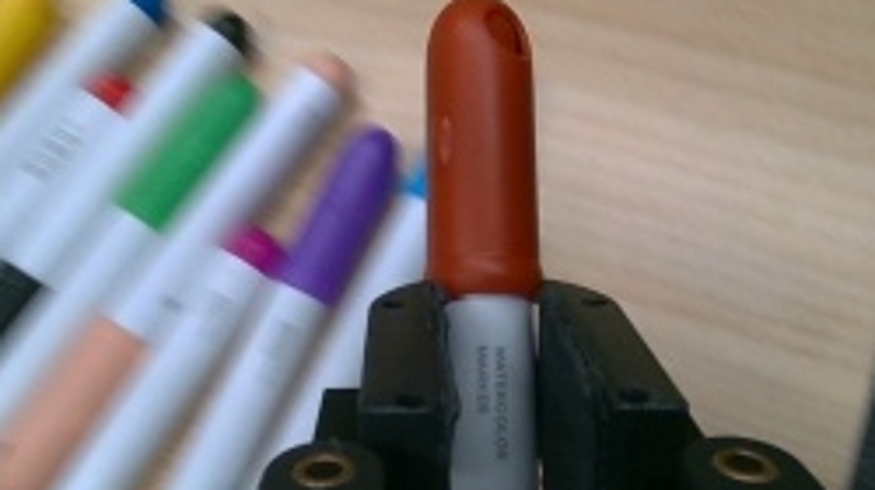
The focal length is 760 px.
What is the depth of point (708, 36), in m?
0.21
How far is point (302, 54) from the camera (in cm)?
21.8
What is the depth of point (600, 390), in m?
0.08
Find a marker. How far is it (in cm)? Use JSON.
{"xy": [225, 439], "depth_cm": 17.2}
